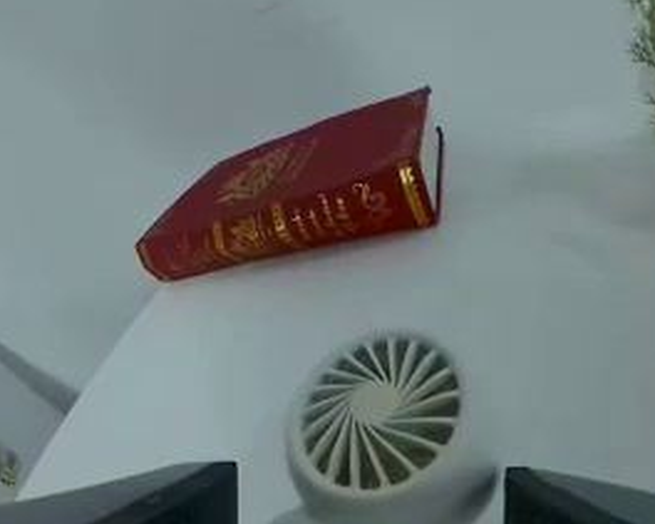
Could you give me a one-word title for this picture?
Tabletop
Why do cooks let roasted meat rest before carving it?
Resting helps the meat hold on to its juices when it is cut.
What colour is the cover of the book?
The cover is dark red.
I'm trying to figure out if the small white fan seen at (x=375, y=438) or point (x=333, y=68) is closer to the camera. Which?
small white fan seen at (x=375, y=438)
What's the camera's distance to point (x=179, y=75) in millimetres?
445
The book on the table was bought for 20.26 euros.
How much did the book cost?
20.26 euros
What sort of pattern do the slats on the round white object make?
A radial swirl around a central disc
